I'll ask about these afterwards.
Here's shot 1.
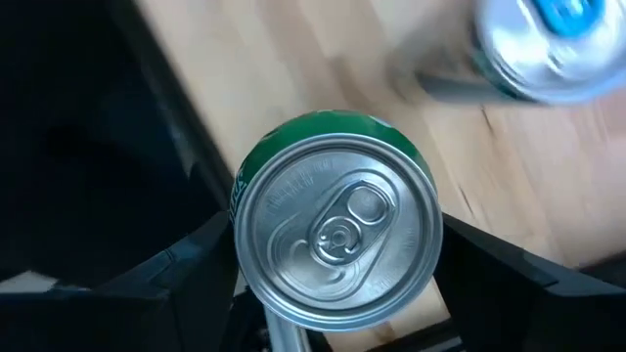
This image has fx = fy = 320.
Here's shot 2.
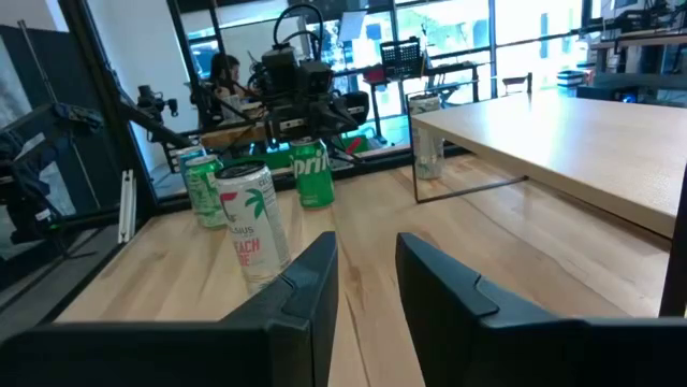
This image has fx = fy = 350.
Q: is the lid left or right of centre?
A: Left
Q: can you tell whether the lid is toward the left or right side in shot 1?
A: Right
